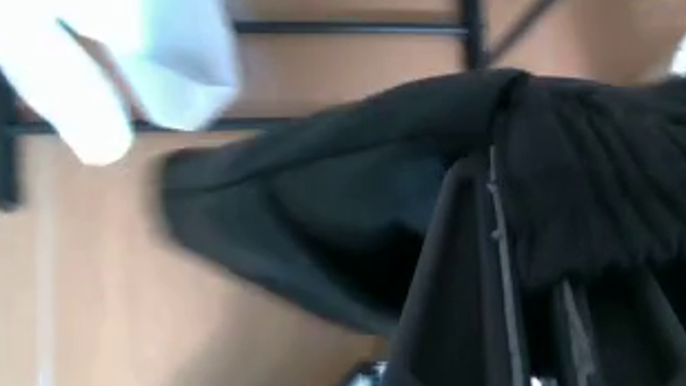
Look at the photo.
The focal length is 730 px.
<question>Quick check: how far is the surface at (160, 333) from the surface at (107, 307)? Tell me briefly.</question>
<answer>From the surface at (160, 333) to the surface at (107, 307) it is 0.09 m.</answer>
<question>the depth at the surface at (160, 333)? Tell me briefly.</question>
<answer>The distance from the camera to the surface at (160, 333) is 1.19 m.</answer>
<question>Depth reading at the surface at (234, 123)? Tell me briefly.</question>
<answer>Looking through the camera, the surface at (234, 123) is about 1.28 m away.</answer>
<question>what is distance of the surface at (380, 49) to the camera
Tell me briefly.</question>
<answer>Measured from the camera, the surface at (380, 49) is 1.32 m away.</answer>
